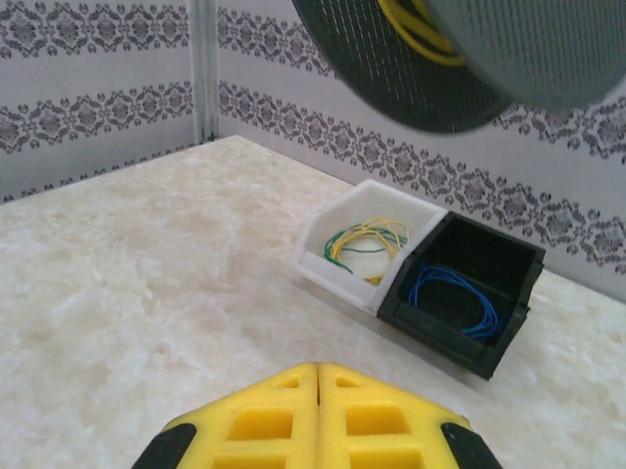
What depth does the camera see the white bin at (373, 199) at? 54.0 cm
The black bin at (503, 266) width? 12.0 cm
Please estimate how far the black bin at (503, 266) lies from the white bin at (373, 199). 18.7 cm
